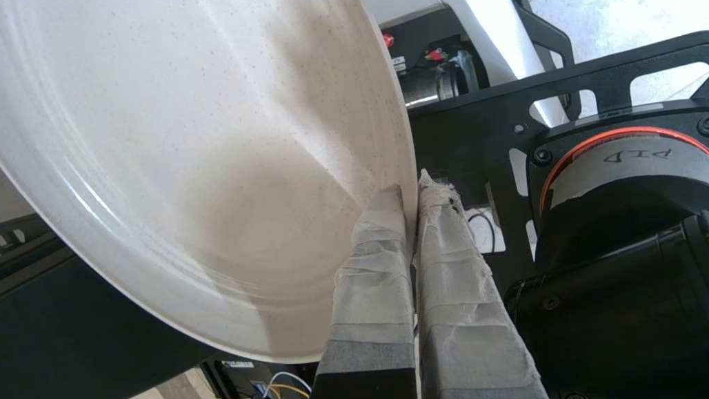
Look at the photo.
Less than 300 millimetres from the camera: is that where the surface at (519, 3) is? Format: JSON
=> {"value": false}
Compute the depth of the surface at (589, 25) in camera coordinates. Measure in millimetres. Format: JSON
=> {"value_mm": 873}
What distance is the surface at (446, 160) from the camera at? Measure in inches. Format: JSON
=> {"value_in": 10.8}
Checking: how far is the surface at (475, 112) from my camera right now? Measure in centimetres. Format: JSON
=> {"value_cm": 25.5}
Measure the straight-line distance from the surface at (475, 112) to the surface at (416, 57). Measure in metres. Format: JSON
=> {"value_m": 0.583}
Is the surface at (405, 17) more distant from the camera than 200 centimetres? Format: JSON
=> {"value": false}
